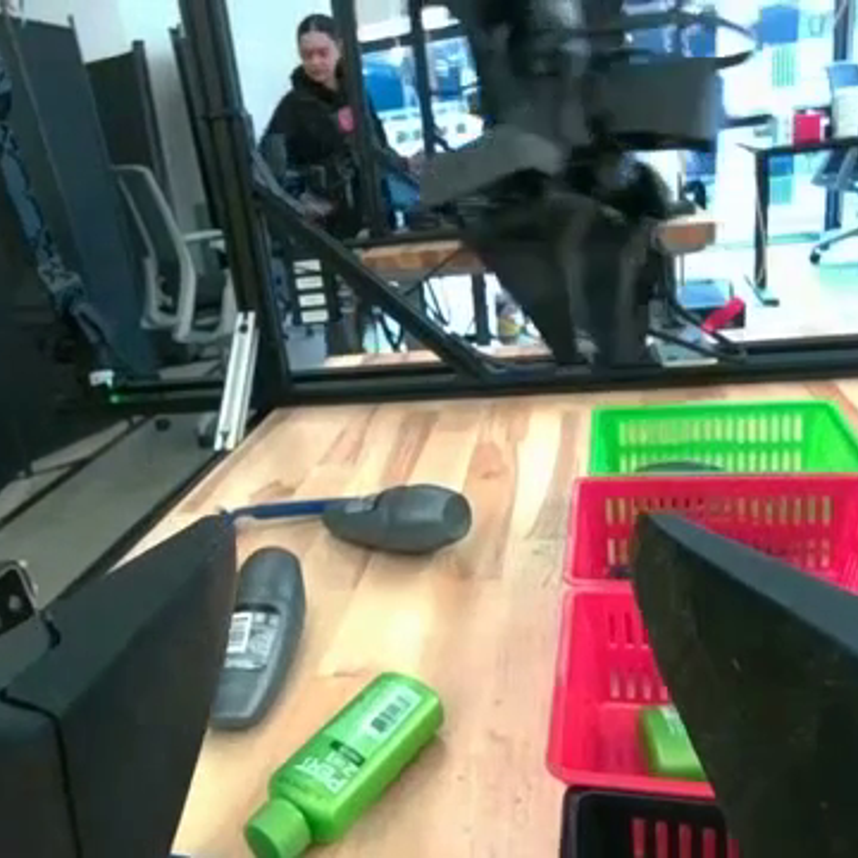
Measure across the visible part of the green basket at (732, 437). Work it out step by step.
Real size ≈ 15.6 cm
Edges: (594, 440), (856, 435)
Size in the image = √((856 − 594)² + (440 − 435)²) = 262 px
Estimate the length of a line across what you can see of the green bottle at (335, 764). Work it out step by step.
Real size ≈ 3.6 cm
Edges: (309, 738), (373, 802)
Size in the image = √((373 − 309)² + (802 − 738)²) = 91 px
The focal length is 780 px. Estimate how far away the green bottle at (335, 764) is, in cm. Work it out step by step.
Depth = focal length × real size ÷ size in the image = 780 × 3.6 ÷ 91 = 30.9 cm
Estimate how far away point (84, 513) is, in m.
2.739
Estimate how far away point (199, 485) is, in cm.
66.9
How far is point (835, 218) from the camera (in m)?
4.162
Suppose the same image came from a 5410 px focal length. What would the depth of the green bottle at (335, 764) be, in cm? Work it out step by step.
Depth = focal length × real size ÷ size in the image = 5410 × 3.6 ÷ 91 = 214.0 cm
